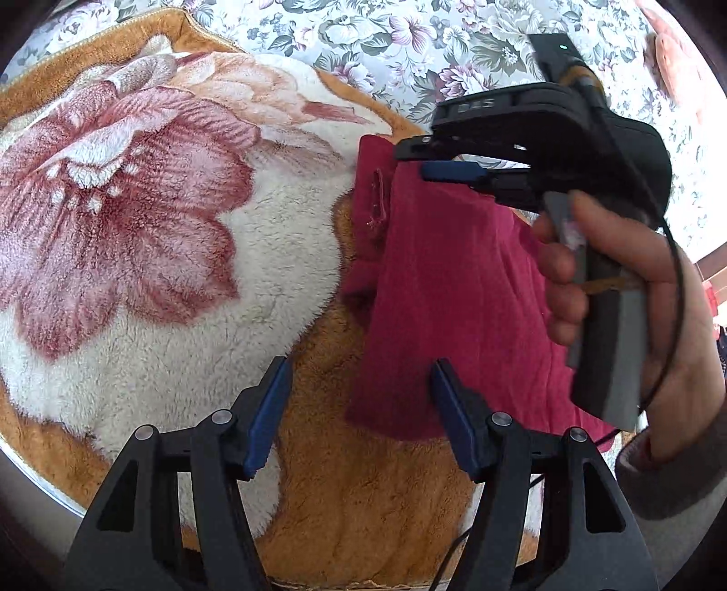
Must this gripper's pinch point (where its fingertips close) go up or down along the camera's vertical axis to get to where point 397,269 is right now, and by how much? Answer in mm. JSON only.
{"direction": "up", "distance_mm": 50}

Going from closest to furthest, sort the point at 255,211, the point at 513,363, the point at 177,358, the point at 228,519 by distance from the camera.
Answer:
the point at 228,519, the point at 177,358, the point at 255,211, the point at 513,363

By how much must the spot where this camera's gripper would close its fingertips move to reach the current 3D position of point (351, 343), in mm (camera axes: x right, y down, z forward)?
(-5, -10, 18)

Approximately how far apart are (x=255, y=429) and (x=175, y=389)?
5.3 cm

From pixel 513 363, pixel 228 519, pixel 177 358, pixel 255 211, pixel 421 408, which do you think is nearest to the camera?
pixel 228 519

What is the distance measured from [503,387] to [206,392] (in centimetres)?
18.0

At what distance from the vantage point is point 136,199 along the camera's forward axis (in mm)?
113

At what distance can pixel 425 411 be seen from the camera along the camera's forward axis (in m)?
0.13

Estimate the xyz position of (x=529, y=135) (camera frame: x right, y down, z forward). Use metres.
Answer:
(0.076, -0.073, 0.094)

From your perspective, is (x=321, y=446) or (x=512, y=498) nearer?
(x=512, y=498)

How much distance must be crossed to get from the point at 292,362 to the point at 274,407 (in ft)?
0.12

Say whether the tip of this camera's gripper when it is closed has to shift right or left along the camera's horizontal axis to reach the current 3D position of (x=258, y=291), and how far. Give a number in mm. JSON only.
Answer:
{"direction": "left", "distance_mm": 50}

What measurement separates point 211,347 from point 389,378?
8.4cm

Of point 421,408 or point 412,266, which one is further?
point 412,266

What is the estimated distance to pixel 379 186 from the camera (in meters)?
0.19

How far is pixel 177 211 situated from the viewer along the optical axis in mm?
125

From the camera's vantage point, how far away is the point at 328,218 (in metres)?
0.18

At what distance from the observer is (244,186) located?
0.503 ft

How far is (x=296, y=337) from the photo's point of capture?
0.438 ft

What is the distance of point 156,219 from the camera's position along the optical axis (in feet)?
0.38

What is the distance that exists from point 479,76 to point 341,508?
461 mm

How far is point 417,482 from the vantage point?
132 mm

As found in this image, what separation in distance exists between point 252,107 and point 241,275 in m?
0.17

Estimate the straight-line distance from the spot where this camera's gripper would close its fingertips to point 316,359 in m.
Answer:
0.02

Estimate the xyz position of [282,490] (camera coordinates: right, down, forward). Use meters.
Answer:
(-0.035, 0.088, 0.102)

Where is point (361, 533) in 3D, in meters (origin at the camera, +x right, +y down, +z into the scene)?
(0.001, 0.122, 0.107)
